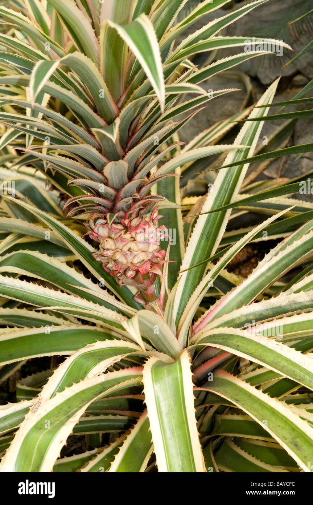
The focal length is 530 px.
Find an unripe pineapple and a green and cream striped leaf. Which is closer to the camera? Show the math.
Unripe pineapple: pixel (130, 248), depth ~ 58.6 cm
Green and cream striped leaf: pixel (219, 220), depth ~ 66.6 cm
Depths: 58.6 < 66.6
Closer: unripe pineapple
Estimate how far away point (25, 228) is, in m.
0.706
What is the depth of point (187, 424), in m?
0.508
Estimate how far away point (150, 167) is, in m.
0.588
